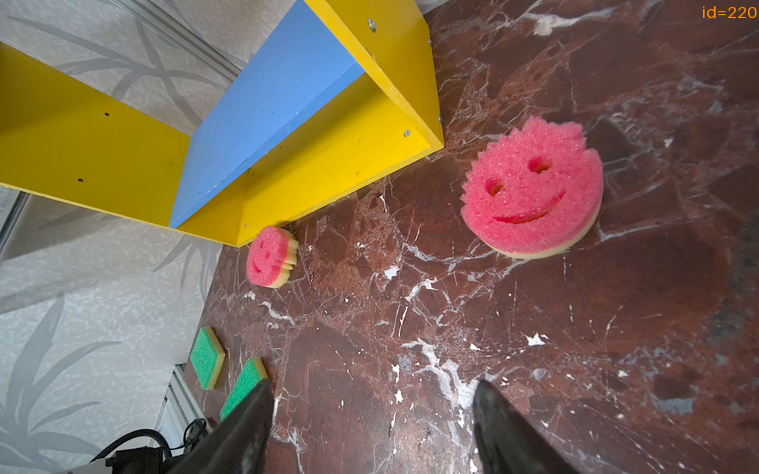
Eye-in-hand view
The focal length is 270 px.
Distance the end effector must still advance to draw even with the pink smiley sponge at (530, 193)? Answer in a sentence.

Looking down the gripper's axis, the fingertips are behind the pink smiley sponge at (530, 193) by 13.9 centimeters.

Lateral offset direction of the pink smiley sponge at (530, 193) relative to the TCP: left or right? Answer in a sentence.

With respect to the fingers, the pink smiley sponge at (530, 193) is located on the right.

